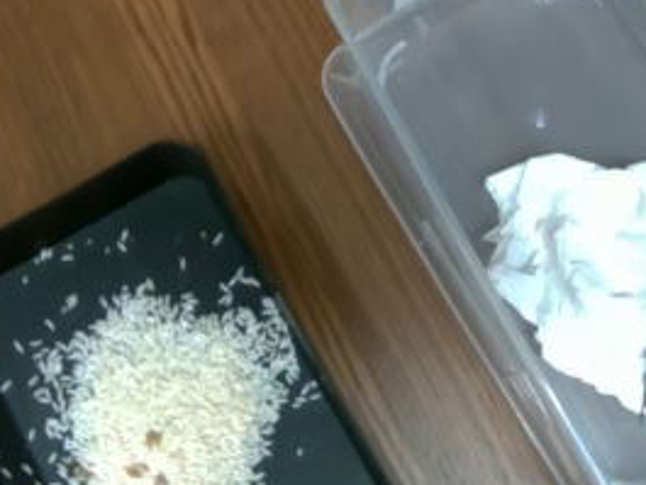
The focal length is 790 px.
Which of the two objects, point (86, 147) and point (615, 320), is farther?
point (86, 147)

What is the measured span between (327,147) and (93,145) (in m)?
0.132

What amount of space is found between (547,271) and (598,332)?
1.57 inches

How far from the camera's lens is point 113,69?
1.495 ft

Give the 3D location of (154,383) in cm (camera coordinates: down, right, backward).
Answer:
(7.4, -8.8, -43.0)

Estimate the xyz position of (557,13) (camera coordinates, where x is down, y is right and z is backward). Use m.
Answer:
(-0.135, 0.139, -0.452)

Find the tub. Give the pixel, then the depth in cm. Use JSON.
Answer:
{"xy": [559, 76], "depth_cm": 44.9}

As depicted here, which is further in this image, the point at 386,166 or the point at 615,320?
the point at 386,166

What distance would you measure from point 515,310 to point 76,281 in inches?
9.36

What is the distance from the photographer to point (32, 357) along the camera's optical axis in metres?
0.434

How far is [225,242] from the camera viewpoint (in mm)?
439

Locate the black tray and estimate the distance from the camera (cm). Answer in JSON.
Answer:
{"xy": [323, 464], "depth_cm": 42.4}

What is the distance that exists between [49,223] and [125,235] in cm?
4.0

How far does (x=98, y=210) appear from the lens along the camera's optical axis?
44.1 centimetres

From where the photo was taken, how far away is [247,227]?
0.443 metres

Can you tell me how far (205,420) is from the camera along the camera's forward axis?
1.401ft

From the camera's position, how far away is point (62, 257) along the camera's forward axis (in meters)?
0.440

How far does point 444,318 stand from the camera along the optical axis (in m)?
0.435
